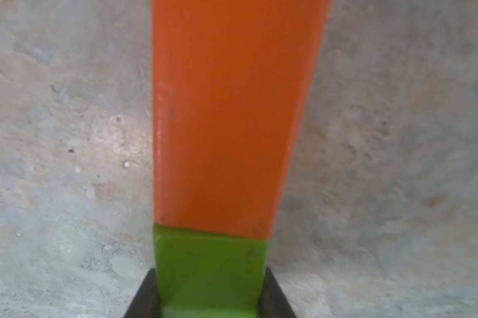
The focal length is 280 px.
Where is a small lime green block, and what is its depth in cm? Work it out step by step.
Location: (209, 268)
Endpoints: (158, 288), (258, 298)
Span in pixels = √((258 - 158)² + (298 - 288)²) = 100 px
Real span ≈ 2.8 cm
Depth = focal length · real span / span in pixels = 280 · 2.8 / 100 = 7.8 cm
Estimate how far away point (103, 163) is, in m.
0.083
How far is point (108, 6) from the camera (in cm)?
6.4
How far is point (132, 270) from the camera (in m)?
0.104
